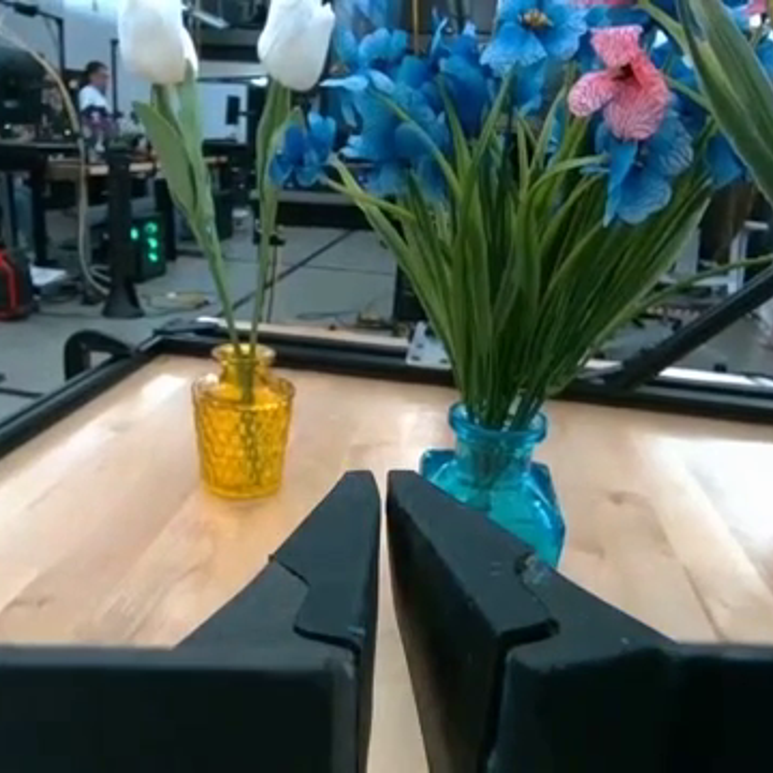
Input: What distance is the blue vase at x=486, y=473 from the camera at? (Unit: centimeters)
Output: ~32.8 centimeters.
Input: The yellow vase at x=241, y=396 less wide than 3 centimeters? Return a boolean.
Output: False
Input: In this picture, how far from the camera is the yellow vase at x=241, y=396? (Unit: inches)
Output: ~19.4 inches.
